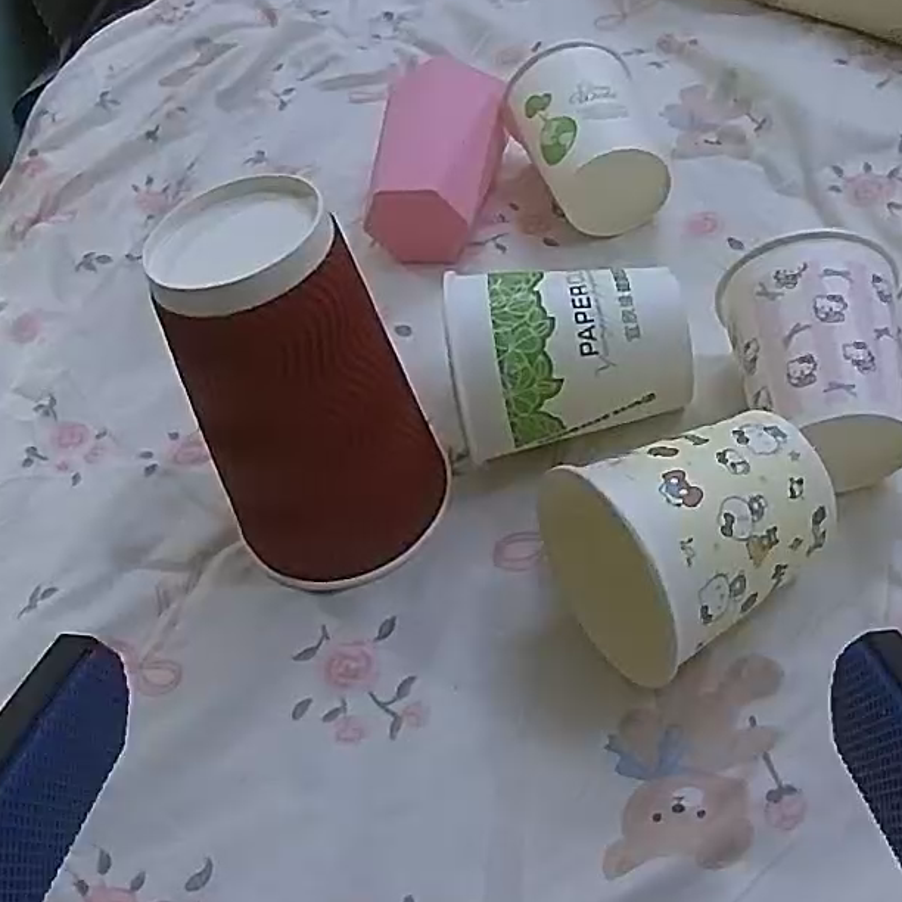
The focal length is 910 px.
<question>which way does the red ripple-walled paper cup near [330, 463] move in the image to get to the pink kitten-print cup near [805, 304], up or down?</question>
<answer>Up.</answer>
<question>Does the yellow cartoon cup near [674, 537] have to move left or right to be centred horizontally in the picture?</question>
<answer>Left.</answer>
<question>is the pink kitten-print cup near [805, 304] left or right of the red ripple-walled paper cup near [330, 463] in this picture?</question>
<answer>Right.</answer>
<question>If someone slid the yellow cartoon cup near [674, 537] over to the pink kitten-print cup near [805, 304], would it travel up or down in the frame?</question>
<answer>Up.</answer>
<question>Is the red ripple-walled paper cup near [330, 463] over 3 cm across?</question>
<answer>Yes.</answer>
